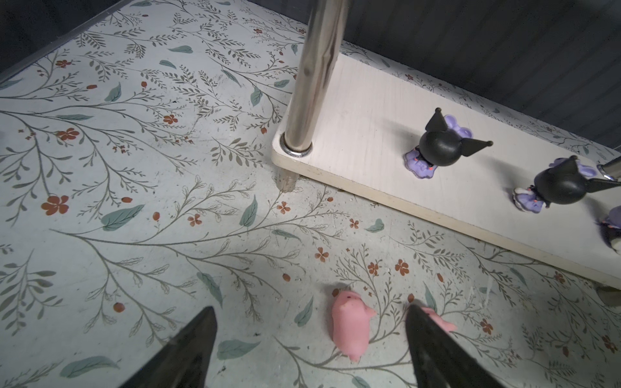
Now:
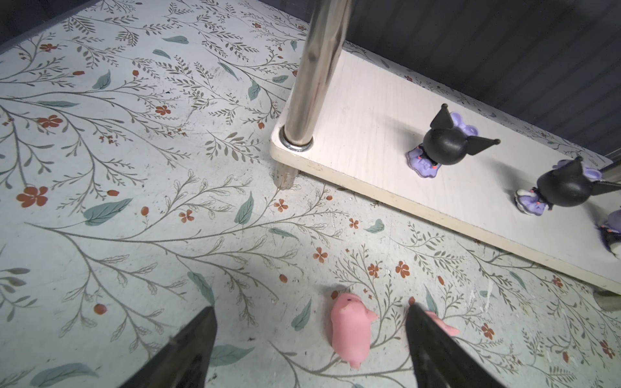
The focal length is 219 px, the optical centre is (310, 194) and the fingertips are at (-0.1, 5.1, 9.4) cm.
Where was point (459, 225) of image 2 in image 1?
[456, 224]
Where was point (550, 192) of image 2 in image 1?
[546, 190]
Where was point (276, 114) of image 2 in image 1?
[278, 119]
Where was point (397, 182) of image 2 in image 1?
[395, 184]
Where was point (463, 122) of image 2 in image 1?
[457, 124]
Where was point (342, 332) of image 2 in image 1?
[342, 328]
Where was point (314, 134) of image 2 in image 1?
[313, 140]
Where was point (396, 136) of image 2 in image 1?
[393, 138]
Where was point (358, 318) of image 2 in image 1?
[357, 315]
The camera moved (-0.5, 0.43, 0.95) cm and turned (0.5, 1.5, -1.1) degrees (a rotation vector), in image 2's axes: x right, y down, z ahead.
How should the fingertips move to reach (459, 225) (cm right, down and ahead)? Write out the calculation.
Same point in image 1: (456, 224)
Lens distortion: small
Corrected for the turn = (456, 224) rotated by (-0.5, -1.5, 1.1) degrees = (447, 228)
Disparity in x = 447 - 459 = -12 px
Pixels from centre = 447 - 310 = 137 px
Depth = (focal length * move right - pixels from centre * move ahead) / disparity = (219 * (-0.5) - 137 * 0.95) / (-12) = (-109.5 - 130.15) / (-12) = -239.65 / (-12) = 20.0 cm
Right of the camera = (x - centre x) * depth / focal length = (459 - 310) * 20.0 / 219 = 13.6 cm
Down from the camera = (y - centre y) * depth / focal length = (225 - 194) * 20.0 / 219 = 2.8 cm
Offset = (right, down, depth) - fingertips = (13.6, 2.8, 20.0) - (-0.1, 5.1, 9.4) = (13.7, -2.3, 10.6) cm
Is that point where the fingertips would close? no
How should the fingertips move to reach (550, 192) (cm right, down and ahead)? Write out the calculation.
Same point in image 1: (546, 190)
Lens distortion: small
Corrected for the turn = (546, 190) rotated by (-0.5, -1.5, 1.1) degrees = (534, 196)
Disparity in x = 534 - 550 = -16 px
Pixels from centre = 534 - 310 = 224 px
Depth = (focal length * move right - pixels from centre * move ahead) / disparity = (219 * (-0.5) - 224 * 0.95) / (-16) = (-109.5 - 212.8) / (-16) = -322.3 / (-16) = 20.1 cm
Right of the camera = (x - centre x) * depth / focal length = (550 - 310) * 20.1 / 219 = 22.0 cm
Down from the camera = (y - centre y) * depth / focal length = (192 - 194) * 20.1 / 219 = -0.2 cm
Offset = (right, down, depth) - fingertips = (22.0, -0.2, 20.1) - (-0.1, 5.1, 9.4) = (22.1, -5.3, 10.7) cm
Is that point where the fingertips would close? no
